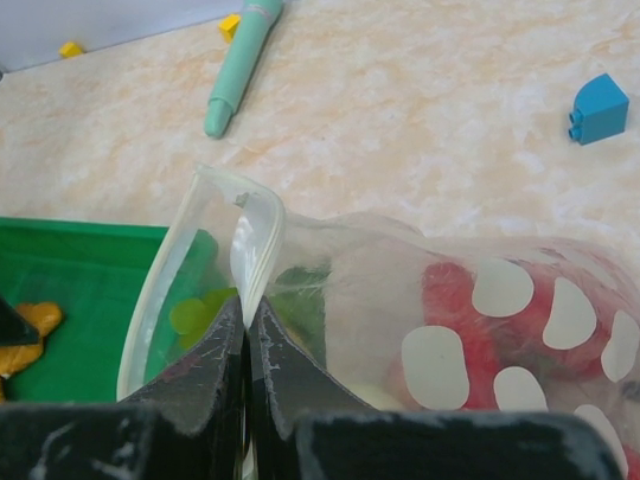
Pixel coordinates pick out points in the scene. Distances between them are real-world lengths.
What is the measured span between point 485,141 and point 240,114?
0.841 feet

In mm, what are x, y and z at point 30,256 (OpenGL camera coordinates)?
(-315, -18, -524)

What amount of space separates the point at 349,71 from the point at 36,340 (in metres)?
0.394

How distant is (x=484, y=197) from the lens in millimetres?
397

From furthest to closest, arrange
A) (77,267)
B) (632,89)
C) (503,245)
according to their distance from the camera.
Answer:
1. (77,267)
2. (632,89)
3. (503,245)

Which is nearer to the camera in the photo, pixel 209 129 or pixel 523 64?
pixel 523 64

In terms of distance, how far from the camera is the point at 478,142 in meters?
0.426

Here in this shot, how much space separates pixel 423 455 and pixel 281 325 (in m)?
0.086

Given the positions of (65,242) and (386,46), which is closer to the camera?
(65,242)

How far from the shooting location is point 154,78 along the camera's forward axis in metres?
0.649

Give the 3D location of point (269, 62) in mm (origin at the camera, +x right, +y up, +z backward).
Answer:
(-58, 203, -581)

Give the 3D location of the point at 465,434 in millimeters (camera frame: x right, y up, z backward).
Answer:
(9, -12, -34)

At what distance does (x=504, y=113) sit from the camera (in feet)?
1.426

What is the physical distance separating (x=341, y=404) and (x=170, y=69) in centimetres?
65.3

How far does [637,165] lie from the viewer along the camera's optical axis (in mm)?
373

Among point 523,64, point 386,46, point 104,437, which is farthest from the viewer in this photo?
point 386,46

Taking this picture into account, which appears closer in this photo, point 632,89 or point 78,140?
point 632,89

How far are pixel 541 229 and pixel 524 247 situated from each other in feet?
0.079

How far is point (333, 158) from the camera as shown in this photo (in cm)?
46.7

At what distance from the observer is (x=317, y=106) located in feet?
1.686

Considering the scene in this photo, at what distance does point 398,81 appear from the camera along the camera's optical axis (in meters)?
0.496

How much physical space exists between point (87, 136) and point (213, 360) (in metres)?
0.623

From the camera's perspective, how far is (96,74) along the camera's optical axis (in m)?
0.713
